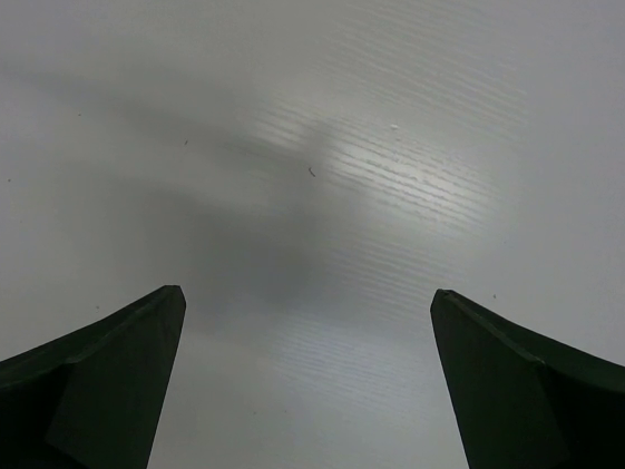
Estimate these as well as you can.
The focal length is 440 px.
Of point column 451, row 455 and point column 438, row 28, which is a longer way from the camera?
point column 451, row 455
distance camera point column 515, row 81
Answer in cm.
24.8
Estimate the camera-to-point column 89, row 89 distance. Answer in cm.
24.7
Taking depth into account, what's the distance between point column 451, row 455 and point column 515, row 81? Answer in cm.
23.9
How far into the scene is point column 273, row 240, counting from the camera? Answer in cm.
26.3
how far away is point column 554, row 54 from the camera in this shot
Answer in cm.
24.6
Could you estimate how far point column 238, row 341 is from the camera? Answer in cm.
27.4
